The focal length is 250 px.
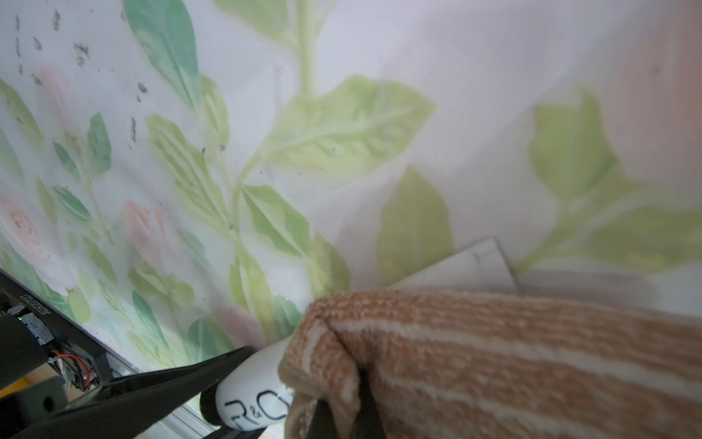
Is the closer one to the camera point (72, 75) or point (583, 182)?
point (583, 182)

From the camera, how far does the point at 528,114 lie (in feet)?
0.21

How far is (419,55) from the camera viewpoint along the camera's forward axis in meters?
0.07

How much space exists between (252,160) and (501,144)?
87 mm

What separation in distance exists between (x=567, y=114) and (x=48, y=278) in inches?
16.11

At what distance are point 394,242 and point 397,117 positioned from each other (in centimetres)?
3.9

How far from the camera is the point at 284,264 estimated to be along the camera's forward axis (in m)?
0.12

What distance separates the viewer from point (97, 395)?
0.12m

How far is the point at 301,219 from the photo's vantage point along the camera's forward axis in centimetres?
10.3

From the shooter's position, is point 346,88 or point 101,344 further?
point 101,344

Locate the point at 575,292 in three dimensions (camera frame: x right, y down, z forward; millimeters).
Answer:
(65, 20, 75)

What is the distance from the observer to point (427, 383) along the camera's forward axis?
7.7 cm

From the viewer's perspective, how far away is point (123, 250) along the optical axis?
0.17 meters

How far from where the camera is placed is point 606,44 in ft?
0.18

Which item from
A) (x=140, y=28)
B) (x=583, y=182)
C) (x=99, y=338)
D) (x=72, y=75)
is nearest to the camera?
(x=583, y=182)

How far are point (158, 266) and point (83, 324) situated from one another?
20.0cm

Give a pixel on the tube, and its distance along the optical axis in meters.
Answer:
[255, 393], 0.112 meters

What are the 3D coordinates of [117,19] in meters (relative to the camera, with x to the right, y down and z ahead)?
(-0.094, -0.075, 0.101)
